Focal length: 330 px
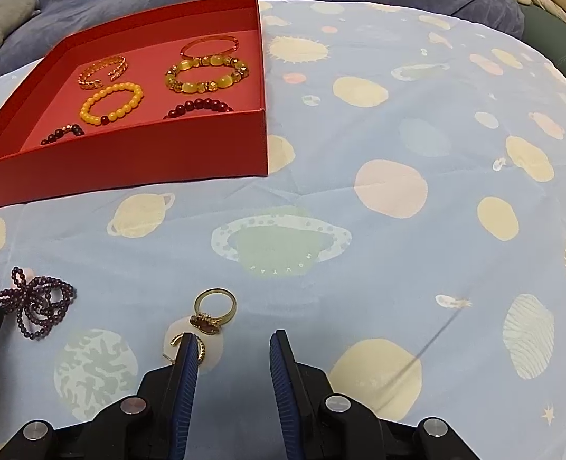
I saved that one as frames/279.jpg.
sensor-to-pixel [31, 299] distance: 14.7 cm
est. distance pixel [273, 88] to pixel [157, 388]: 23.8 cm
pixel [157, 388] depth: 8.2 cm
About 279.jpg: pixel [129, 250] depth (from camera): 17.3 cm
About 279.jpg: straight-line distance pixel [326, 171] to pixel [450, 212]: 8.2 cm
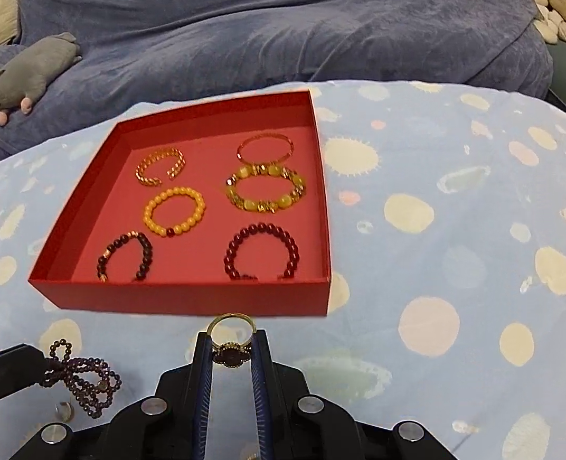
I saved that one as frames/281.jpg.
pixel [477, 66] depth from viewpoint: 76.0 cm
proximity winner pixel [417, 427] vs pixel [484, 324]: Pixel [417, 427]
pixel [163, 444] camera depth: 6.0 cm
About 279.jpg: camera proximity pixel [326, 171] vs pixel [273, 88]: Pixel [326, 171]
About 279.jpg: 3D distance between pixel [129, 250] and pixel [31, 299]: 7.0 cm
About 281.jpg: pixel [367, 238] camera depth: 26.5 cm
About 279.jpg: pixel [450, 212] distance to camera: 18.4 cm
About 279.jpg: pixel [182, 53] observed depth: 29.6 cm
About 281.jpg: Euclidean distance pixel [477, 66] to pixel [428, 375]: 95.5 cm
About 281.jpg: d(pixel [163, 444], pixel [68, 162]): 49.0 cm
